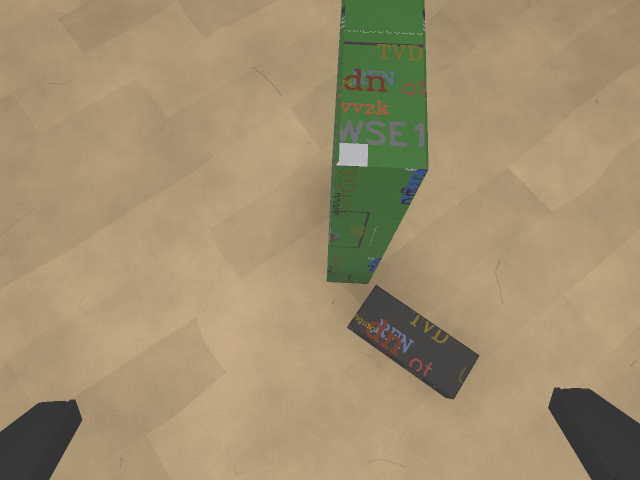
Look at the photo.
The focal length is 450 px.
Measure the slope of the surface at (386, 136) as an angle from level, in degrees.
0 degrees
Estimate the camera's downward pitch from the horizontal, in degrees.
73 degrees
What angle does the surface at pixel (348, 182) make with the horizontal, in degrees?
90 degrees
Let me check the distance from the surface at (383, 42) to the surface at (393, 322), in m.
0.15 meters
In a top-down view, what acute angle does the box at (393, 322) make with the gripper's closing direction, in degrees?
37 degrees
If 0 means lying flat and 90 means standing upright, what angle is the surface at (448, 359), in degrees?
0 degrees
